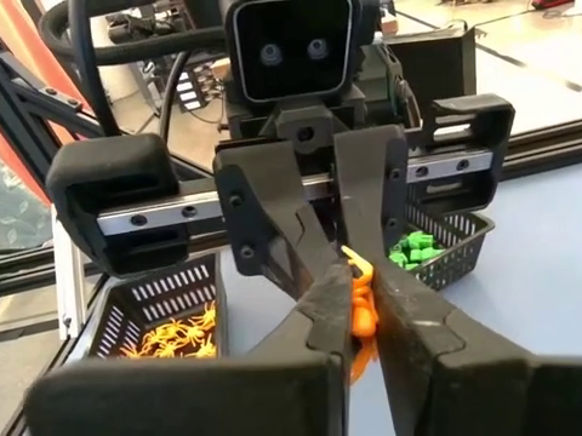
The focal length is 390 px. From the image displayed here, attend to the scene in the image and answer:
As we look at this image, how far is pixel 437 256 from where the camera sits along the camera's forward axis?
29.8 cm

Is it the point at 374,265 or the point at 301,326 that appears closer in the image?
the point at 301,326

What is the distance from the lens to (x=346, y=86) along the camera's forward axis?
17.0 centimetres

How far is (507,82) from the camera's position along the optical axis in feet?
9.098

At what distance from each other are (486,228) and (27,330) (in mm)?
2036

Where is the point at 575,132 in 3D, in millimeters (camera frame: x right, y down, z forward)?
(346, -104, 449)

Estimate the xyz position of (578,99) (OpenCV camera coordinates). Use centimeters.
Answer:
(176.7, -72.6, 226.2)

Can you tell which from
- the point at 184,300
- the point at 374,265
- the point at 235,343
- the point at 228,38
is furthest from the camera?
the point at 184,300

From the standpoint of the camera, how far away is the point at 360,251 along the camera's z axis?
124 millimetres

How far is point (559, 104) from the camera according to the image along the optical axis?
2293 mm

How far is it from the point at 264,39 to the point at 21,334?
206.6 centimetres

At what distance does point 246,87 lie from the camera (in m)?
0.163

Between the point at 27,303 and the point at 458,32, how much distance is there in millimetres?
2606

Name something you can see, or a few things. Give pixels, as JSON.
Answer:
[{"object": "orange trinket", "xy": [359, 317]}]

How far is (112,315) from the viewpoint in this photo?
0.364 m

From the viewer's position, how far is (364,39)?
16.0 centimetres

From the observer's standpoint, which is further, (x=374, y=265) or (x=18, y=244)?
(x=18, y=244)

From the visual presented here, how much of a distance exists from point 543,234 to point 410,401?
0.349m
